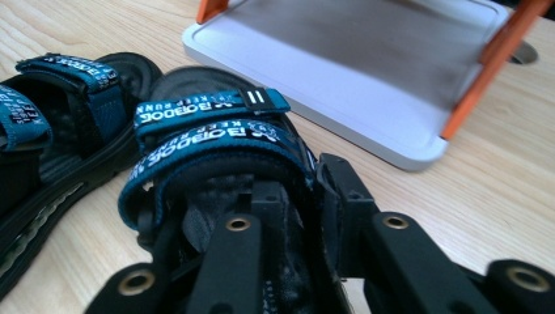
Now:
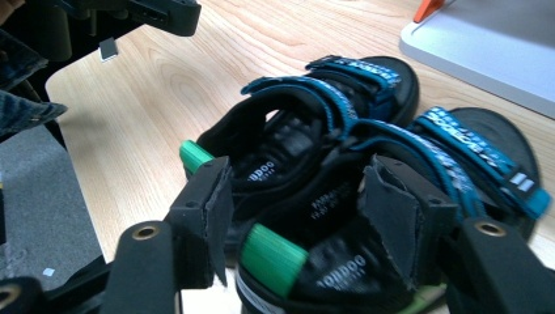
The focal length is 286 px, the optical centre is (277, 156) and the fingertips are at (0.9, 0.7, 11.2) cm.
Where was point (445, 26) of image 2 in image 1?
[228, 30]
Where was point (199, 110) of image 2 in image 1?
out of view
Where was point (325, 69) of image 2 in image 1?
[33, 69]
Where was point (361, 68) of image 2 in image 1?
[68, 65]
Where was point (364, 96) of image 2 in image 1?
[78, 96]
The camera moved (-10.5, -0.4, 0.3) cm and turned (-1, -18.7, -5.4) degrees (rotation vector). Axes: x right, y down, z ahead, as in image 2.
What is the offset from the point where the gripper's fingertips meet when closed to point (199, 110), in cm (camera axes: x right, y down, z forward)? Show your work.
In image 1: out of view, so can't triangulate
Estimated depth ~ 27.5 cm
Right of the camera = (x - centre x) * depth / focal length = (199 - 277) * 27.5 / 286 = -7.5 cm
Down from the camera = (y - centre y) * depth / focal length = (110 - 156) * 27.5 / 286 = -4.4 cm
Offset = (right, down, depth) - fingertips = (-7.5, -4.4, 27.5) - (0.9, 0.7, 11.2) = (-8.4, -5.1, 16.3) cm
Between the fingers? no
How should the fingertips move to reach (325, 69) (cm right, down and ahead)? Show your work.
In image 1: (33, 69)
Lens distortion: small
Corrected for the turn = (33, 69) rotated by (1, 18.7, 5.4) degrees = (169, 65)
Parallax in x = 169 - 325 = -156 px
Pixels from centre = 169 - 277 = -108 px
Depth = (focal length * move right - pixels from centre * move ahead) / parallax = (286 * (-10.5) - (-108) * 0.3) / (-156) = (-3003 - (-32.4)) / (-156) = -2970.6 / (-156) = 19.0 cm
Right of the camera = (x - centre x) * depth / focal length = (325 - 277) * 19.0 / 286 = 3.2 cm
Down from the camera = (y - centre y) * depth / focal length = (69 - 156) * 19.0 / 286 = -5.8 cm
Offset = (right, down, depth) - fingertips = (3.2, -5.8, 19.0) - (0.9, 0.7, 11.2) = (2.3, -6.5, 7.8) cm
Between the fingers? no
